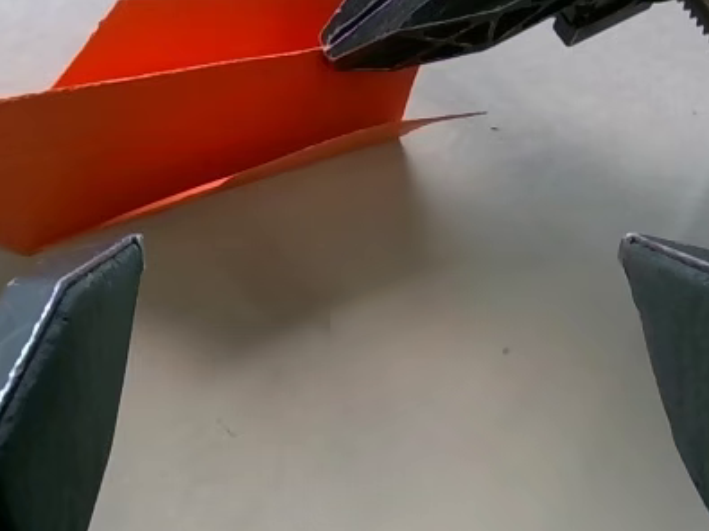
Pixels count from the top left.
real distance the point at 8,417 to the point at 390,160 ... 161mm.
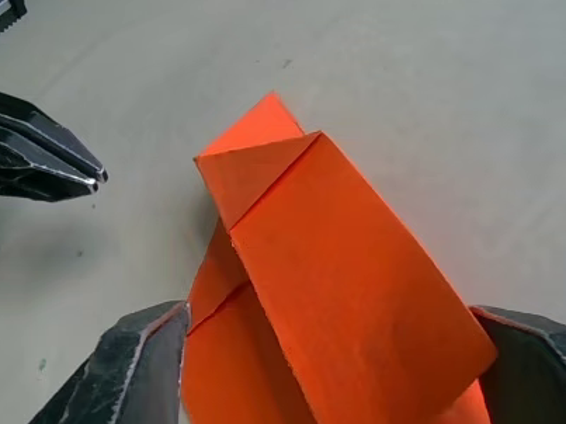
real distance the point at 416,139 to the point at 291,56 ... 78mm.
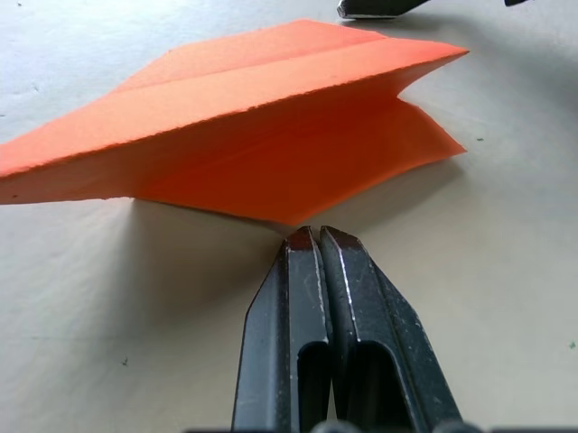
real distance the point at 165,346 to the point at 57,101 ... 99mm.
